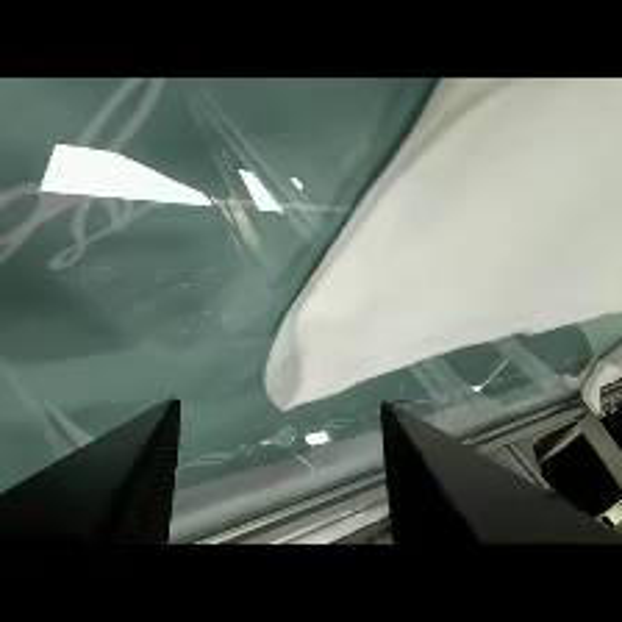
1. What distance is there between the spot at pixel x=131, y=312 and the spot at pixel x=306, y=337?
a: 0.081 meters
b: 0.138 meters
a
2. please estimate depth for the spot at pixel x=478, y=259
a: 0.498 meters
b: 0.273 meters
b
3. What distance separates the spot at pixel x=317, y=340 from the camera?
a: 0.250 meters
b: 0.464 meters
c: 0.860 meters
a
4. How much distance separates the camera from the spot at pixel x=131, y=312?
a: 0.119 meters
b: 0.180 meters
c: 0.274 meters
b
5. Is the spot at pixel x=354, y=415 in excess of 0.65 meters from the lens?
a: Yes
b: No
b
6. What's the as-the-crow-flies distance from the spot at pixel x=317, y=340 to the spot at pixel x=354, y=415?
a: 0.095 meters
b: 0.203 meters
a
